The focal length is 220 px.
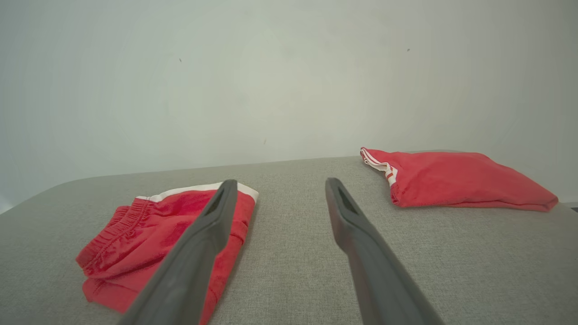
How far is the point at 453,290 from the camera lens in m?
0.200

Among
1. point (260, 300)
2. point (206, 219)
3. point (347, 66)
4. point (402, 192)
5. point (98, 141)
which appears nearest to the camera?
point (206, 219)

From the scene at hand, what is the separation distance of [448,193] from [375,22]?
465mm

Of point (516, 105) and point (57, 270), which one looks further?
point (516, 105)

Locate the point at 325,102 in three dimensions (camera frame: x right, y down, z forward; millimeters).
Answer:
(99, -214, 616)

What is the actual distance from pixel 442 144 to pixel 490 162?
0.315 m

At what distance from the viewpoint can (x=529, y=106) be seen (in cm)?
57.5

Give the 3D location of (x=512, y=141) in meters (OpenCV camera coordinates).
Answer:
(0.640, -0.111, 0.615)

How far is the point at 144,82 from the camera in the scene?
0.629m

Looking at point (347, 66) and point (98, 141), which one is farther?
point (98, 141)

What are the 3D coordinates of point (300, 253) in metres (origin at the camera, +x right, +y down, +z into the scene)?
(0.013, 0.084, 0.254)

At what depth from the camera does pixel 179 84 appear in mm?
625

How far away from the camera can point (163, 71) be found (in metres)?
0.614

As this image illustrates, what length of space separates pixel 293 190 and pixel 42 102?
89.7 centimetres

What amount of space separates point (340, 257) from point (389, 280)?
19.3cm

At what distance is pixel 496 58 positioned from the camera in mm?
536

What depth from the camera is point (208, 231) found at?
0.260 ft

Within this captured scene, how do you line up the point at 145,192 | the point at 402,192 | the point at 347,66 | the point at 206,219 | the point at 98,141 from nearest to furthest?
the point at 206,219 → the point at 402,192 → the point at 145,192 → the point at 347,66 → the point at 98,141

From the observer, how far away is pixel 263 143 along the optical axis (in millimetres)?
678

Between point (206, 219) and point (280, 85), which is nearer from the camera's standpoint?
point (206, 219)

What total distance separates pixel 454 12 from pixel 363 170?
1.529 ft

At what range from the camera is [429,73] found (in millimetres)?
566

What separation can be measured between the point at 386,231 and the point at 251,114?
507mm
